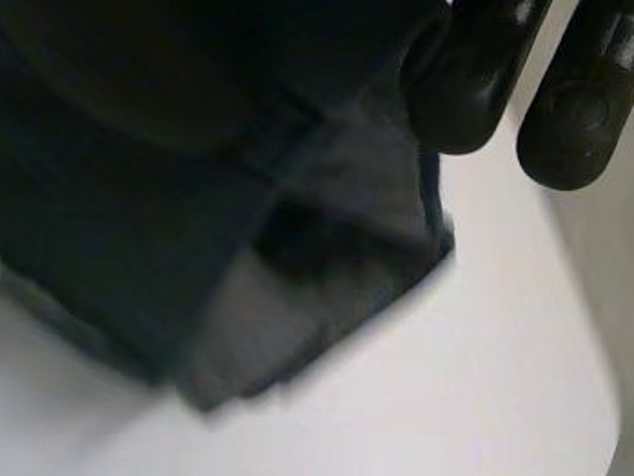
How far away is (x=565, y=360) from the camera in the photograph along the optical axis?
24.87 inches

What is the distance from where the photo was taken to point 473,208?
1.908ft

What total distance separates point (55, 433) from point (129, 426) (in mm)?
38

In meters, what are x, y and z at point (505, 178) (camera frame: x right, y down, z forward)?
(0.166, -0.052, 0.620)

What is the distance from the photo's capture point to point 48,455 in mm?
344

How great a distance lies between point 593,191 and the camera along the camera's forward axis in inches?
24.41

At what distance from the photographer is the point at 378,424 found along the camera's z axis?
18.89 inches

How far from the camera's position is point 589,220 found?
63.0 cm

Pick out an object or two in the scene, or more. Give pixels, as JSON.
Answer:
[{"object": "shorts", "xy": [115, 237]}]

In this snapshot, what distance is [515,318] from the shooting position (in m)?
0.59

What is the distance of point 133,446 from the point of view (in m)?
0.37

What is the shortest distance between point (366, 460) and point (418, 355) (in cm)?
8.5

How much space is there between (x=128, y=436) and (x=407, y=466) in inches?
7.99

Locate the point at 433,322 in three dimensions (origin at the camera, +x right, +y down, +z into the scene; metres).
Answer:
(0.085, 0.061, 0.528)

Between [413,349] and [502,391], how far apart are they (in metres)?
0.10
